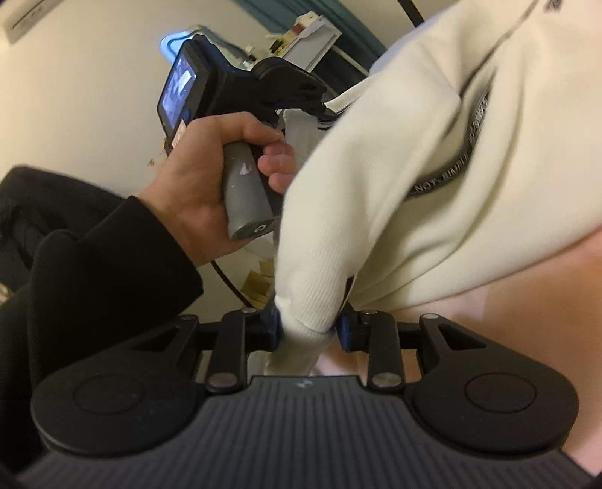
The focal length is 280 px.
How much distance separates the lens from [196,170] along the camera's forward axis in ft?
0.571

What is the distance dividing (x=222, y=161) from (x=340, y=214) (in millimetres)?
116

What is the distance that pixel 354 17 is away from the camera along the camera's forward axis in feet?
3.677

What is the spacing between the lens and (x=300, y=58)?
116.6cm

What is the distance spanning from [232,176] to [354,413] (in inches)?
6.61

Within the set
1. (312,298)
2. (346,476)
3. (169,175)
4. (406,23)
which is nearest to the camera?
(346,476)

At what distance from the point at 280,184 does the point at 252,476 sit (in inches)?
6.84

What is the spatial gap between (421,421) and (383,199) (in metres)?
0.085

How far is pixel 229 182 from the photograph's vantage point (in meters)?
0.185

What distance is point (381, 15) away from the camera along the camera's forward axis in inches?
40.97

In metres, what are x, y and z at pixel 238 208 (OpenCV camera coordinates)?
(-0.045, -0.023, 0.182)

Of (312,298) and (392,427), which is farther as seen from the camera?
(312,298)

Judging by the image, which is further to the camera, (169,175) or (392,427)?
(169,175)

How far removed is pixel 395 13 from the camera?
1.001 metres

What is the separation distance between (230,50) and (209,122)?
62.37 inches

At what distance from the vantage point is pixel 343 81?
1391 millimetres

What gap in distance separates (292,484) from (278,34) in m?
1.774

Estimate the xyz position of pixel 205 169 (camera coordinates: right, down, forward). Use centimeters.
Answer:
(-6.8, -5.0, 17.6)

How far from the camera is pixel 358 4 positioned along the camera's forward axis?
3.409ft

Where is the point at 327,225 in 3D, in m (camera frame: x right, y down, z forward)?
(0.007, -0.007, 0.104)

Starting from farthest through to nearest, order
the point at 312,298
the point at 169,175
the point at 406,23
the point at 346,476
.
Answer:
the point at 406,23, the point at 169,175, the point at 312,298, the point at 346,476

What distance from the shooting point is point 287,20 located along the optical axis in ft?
3.899
